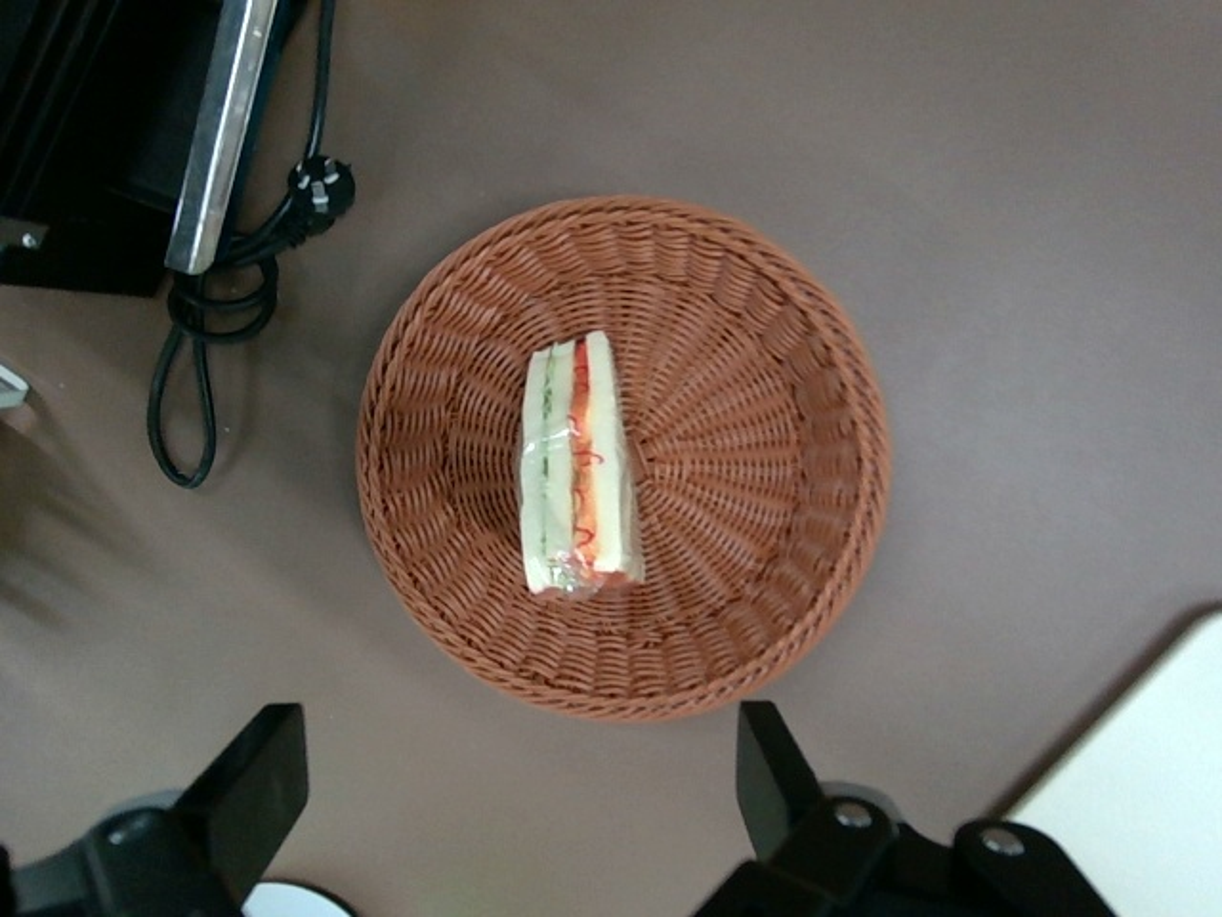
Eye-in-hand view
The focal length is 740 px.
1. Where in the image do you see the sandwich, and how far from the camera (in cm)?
579,467, 37cm
